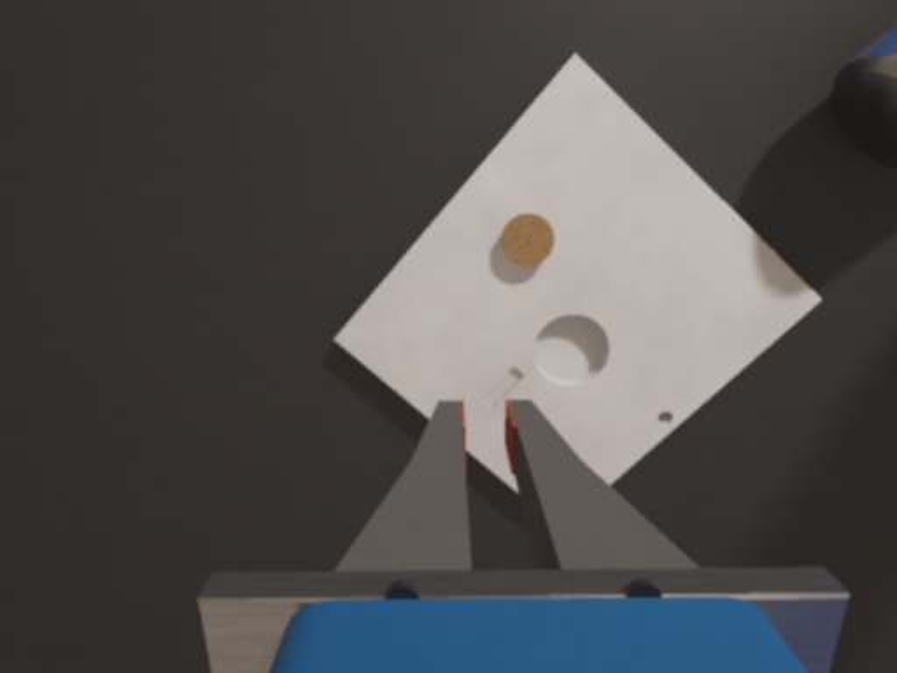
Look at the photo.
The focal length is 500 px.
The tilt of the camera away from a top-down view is 16 deg.
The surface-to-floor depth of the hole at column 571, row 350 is 1 cm.
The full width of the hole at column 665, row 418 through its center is 1 cm.
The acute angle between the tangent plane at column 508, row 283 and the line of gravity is 90 deg.
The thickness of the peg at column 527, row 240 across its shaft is 3 cm.
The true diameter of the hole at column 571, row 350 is 4 cm.
